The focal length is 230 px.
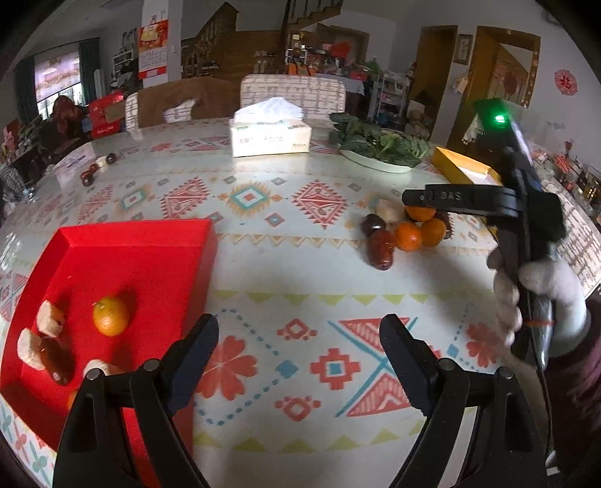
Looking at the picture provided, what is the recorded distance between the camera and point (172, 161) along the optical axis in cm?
35.8

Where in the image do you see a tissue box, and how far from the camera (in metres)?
[271, 136], 0.354 metres

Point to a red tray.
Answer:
[150, 240]

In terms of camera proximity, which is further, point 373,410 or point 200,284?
point 200,284

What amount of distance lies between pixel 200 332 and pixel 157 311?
11.1 cm

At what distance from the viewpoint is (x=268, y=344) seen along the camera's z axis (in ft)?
0.54

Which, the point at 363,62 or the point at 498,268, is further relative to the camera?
the point at 363,62

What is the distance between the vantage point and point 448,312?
19.3 centimetres

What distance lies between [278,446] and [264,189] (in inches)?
11.39

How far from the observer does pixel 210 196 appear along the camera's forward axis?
28.6cm

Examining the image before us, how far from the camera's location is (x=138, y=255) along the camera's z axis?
0.20m

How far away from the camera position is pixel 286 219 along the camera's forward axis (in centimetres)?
26.4

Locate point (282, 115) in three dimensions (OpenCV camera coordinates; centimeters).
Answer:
(-3.2, -25.3, 36.8)

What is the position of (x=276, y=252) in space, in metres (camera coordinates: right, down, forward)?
(-0.023, -0.001, 0.229)

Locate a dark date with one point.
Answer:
(56, 360)

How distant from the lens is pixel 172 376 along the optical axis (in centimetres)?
6.2

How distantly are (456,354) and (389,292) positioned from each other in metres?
0.09

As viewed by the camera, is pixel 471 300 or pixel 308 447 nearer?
pixel 308 447

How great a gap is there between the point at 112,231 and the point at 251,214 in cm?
16.8

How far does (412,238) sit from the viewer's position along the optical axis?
0.749 feet
